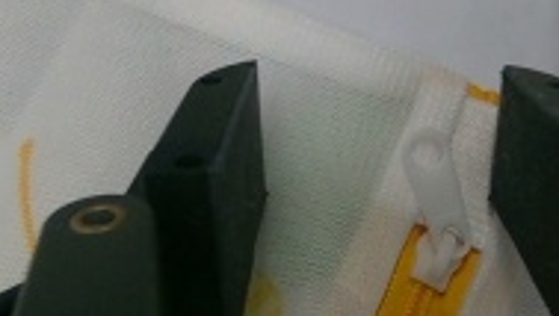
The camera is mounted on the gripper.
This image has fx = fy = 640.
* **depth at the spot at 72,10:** 12.2 cm.
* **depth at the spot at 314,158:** 11.3 cm.
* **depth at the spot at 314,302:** 10.4 cm.
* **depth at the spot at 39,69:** 11.7 cm.
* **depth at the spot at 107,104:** 11.5 cm.
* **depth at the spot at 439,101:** 11.5 cm.
